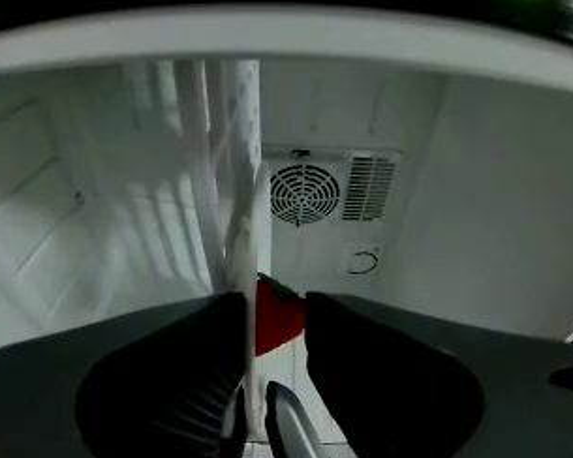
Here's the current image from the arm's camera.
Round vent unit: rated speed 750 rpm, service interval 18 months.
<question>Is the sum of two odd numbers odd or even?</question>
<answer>The sum of two odd numbers is always even.</answer>
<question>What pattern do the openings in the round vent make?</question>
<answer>They form concentric rings of slots broken up by spokes.</answer>
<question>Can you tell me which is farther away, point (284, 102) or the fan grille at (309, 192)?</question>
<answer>fan grille at (309, 192)</answer>
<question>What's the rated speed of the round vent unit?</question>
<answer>750 rpm</answer>
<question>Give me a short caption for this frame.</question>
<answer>A dark gripper reaches into a pale compartment with a vent on its far wall.</answer>
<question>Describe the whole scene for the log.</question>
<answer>The camera looks past two dark gripper fingers into a pale, boxy space. A white upright panel stands left of centre, with soft striped shadows on the wall to its left. The far wall has a round vent beside a rectangular slatted one.</answer>
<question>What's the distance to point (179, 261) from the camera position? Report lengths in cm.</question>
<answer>39.1</answer>
